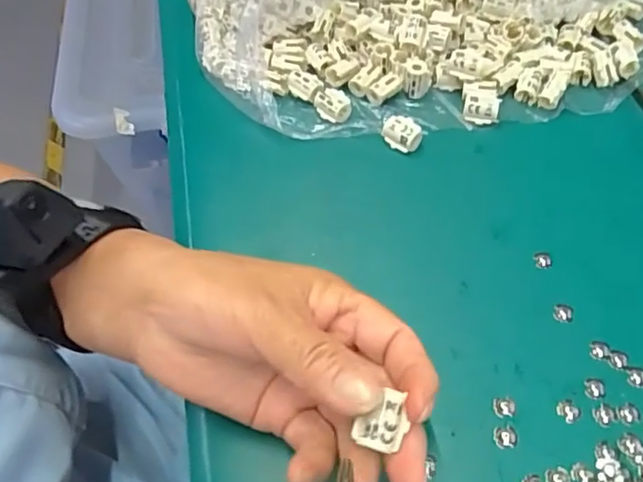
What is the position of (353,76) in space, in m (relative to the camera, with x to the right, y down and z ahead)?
(0.022, -0.109, 0.387)

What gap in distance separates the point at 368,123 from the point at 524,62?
113 millimetres

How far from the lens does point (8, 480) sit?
0.233 meters

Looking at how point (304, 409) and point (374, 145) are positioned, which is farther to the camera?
point (374, 145)

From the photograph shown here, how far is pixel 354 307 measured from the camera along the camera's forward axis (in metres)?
0.246

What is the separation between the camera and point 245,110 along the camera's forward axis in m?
0.385

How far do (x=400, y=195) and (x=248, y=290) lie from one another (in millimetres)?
145

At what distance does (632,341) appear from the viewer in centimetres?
27.8

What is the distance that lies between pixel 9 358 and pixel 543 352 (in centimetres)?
24.3

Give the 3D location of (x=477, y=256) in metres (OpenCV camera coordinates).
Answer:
(0.085, 0.008, 0.314)

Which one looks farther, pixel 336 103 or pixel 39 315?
pixel 336 103

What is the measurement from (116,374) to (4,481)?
0.743 feet

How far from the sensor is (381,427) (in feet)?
0.677

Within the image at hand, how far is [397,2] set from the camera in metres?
0.426

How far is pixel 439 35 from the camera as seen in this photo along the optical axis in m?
0.386

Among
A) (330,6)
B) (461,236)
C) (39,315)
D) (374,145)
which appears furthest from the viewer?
(330,6)

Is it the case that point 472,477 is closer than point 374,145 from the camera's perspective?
Yes

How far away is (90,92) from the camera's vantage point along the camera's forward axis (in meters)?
1.030

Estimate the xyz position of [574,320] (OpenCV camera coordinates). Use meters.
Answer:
(0.128, 0.041, 0.288)

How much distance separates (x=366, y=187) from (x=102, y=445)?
0.230 metres

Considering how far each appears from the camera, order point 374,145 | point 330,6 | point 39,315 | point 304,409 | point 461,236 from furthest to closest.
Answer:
point 330,6, point 374,145, point 461,236, point 39,315, point 304,409

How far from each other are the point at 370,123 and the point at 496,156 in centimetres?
8.2

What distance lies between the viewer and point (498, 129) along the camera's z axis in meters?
0.367
